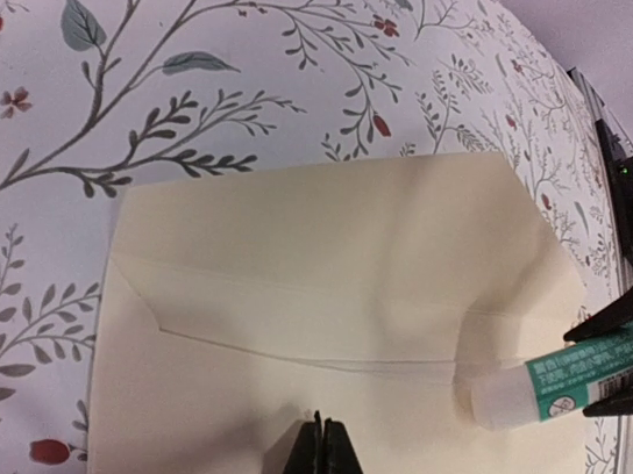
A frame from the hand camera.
true distance pixel <441, 346> to pixel <80, 378>: 11.2 cm
pixel <545, 127> depth: 26.5 cm
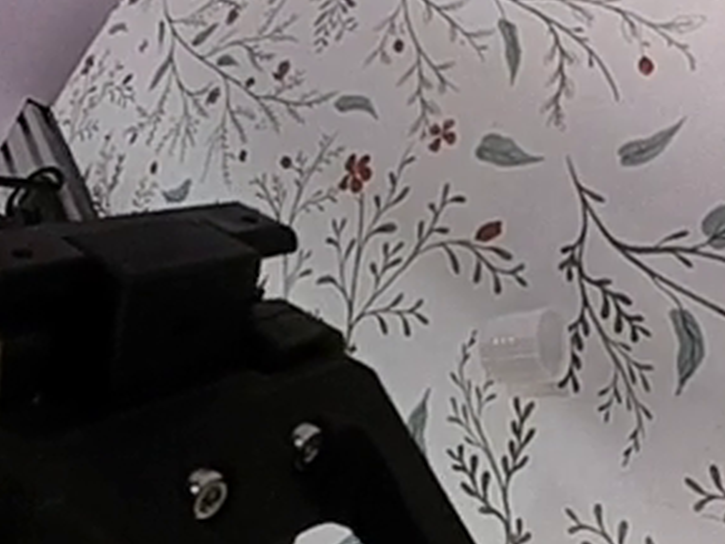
true distance pixel <39, 8> to pixel <167, 464>: 63.3 cm
pixel <39, 8> depth: 64.7 cm
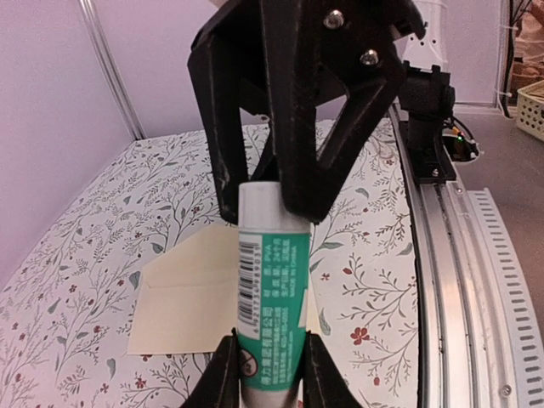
true distance pixel <289, 108> to pixel <143, 275>: 36.7 cm
pixel <154, 385> depth: 24.0 cm
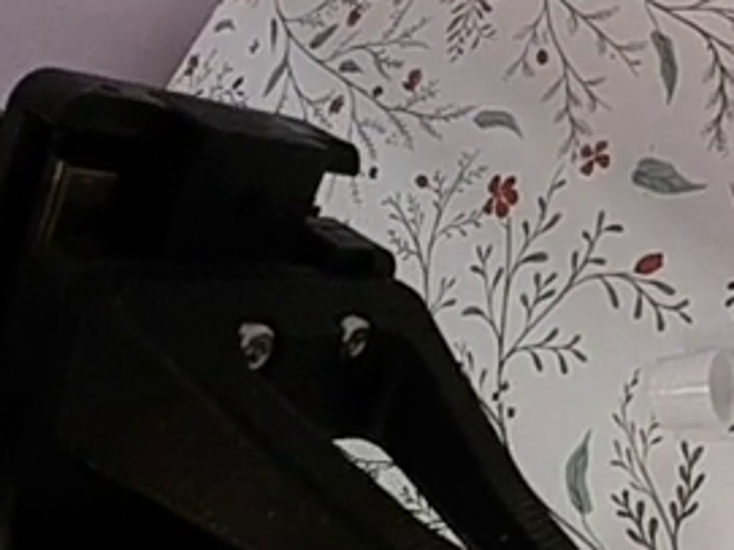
true distance pixel <220, 345> to pixel <307, 372>: 2.3 cm
pixel <507, 437> depth: 33.8 cm
